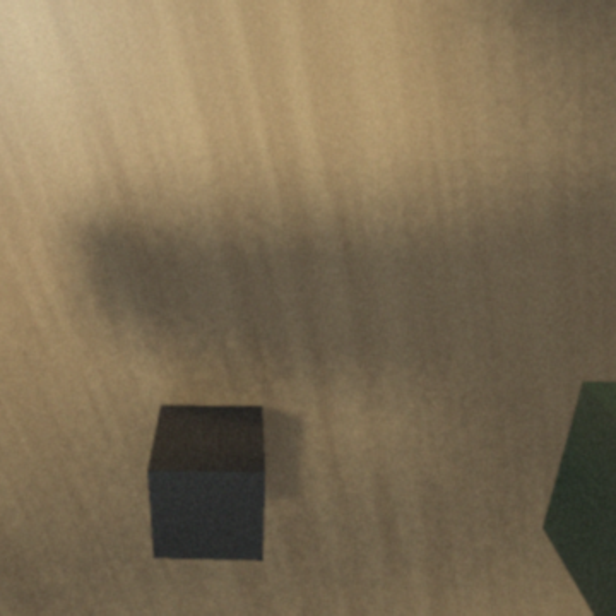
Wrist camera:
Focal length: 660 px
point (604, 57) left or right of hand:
right
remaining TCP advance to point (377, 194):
83 millimeters
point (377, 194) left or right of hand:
right
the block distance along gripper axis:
55 millimeters
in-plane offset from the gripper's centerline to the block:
right by 6 millimeters, down by 51 millimeters
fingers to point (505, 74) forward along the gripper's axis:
82 millimeters
